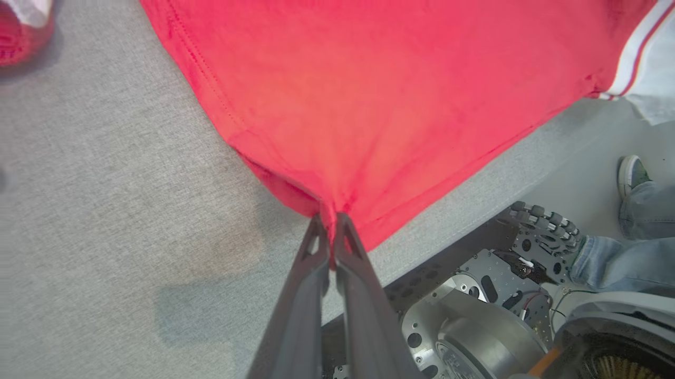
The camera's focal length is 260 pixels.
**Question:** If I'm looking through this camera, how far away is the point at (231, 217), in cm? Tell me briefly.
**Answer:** Looking through the camera, the point at (231, 217) is about 17.3 centimeters away.

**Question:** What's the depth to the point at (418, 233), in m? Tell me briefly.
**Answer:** The distance from the camera to the point at (418, 233) is 0.205 meters.

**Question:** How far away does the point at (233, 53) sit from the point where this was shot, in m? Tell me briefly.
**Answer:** The camera is separated from the point at (233, 53) by 0.157 meters.

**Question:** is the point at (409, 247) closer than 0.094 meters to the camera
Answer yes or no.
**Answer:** No.

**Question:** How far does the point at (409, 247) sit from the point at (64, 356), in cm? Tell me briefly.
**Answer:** The point at (409, 247) lies at a distance from the point at (64, 356) of about 23.7 centimeters.

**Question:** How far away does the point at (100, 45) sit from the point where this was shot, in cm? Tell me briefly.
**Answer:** The point at (100, 45) is at a depth of 14.6 centimeters.

